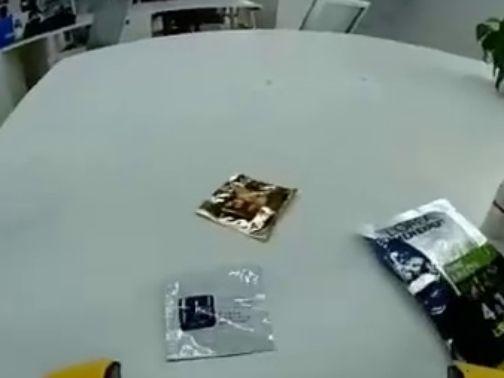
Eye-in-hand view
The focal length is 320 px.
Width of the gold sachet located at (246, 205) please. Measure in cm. 6.2 cm.
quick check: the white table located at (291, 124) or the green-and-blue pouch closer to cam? The green-and-blue pouch.
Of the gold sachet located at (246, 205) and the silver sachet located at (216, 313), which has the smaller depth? The silver sachet.
